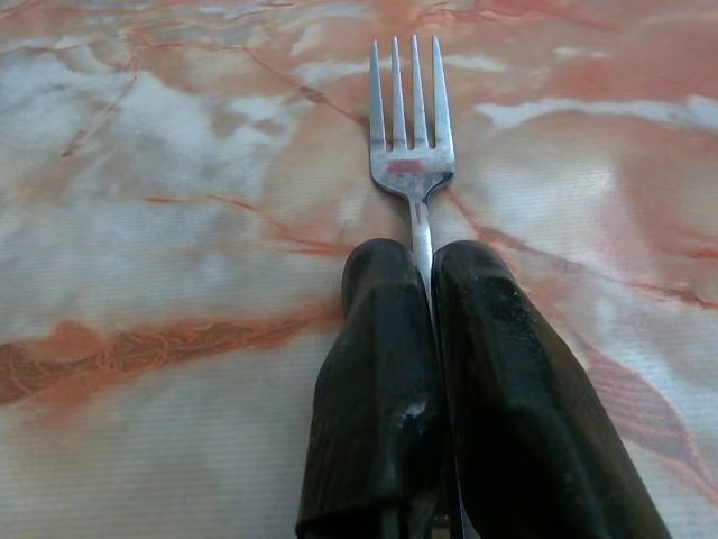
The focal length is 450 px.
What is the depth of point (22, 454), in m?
0.090
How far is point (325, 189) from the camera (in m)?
0.123
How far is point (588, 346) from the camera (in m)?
0.090
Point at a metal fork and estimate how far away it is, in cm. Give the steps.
Position in the image: (405, 171)
Edges: (370, 169), (454, 169)
Size in the image = 454 - 370 = 84 px
Physical size ≈ 2.3 cm
Depth = focal length * physical size / size in the image = 450 * 2.3 / 84 = 12.3 cm
